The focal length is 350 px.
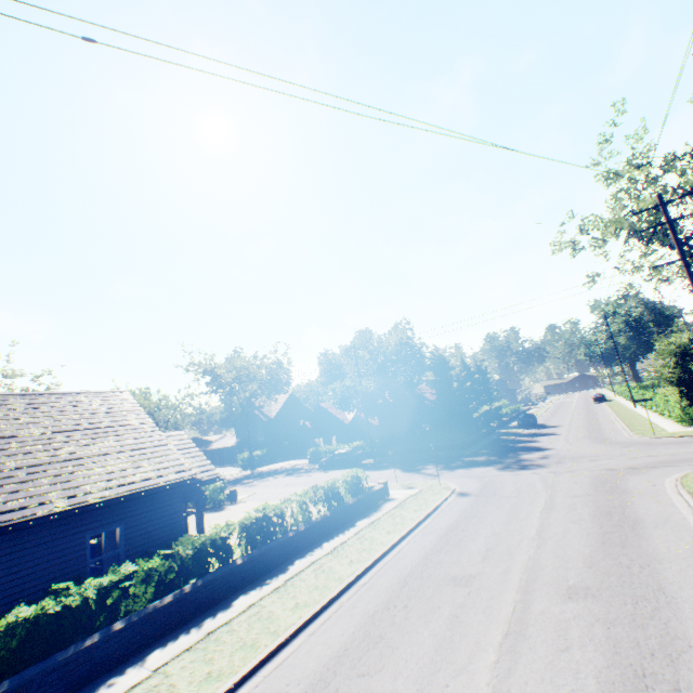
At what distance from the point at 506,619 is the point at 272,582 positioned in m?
6.91

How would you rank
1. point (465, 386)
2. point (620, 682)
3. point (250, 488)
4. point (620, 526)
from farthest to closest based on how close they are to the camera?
point (465, 386)
point (250, 488)
point (620, 526)
point (620, 682)

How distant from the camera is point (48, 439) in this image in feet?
40.3

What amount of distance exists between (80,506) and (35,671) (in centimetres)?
424

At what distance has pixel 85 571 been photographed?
10297 millimetres

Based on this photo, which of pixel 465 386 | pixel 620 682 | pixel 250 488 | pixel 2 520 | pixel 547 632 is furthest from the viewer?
pixel 465 386

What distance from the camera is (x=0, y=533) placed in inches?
347

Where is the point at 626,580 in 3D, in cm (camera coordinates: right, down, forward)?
(640, 536, 792)

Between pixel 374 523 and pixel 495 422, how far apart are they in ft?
121

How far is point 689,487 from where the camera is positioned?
1272 cm

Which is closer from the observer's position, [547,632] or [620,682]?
[620,682]

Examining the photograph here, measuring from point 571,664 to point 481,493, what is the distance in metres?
11.7

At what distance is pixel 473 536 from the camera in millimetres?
11930

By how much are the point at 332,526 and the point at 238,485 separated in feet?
75.4

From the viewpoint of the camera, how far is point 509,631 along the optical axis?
691 cm

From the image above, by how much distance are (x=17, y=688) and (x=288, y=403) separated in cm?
5810

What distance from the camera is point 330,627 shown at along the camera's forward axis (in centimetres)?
812

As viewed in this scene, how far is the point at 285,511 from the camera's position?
15.1 metres

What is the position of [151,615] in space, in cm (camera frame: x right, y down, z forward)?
(-495, 682, 878)

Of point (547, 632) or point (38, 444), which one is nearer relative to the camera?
point (547, 632)

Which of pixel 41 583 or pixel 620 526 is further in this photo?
pixel 620 526

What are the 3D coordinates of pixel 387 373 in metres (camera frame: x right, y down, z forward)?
(4.53, 2.96, 38.69)

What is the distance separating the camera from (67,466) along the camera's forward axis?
11.5 metres
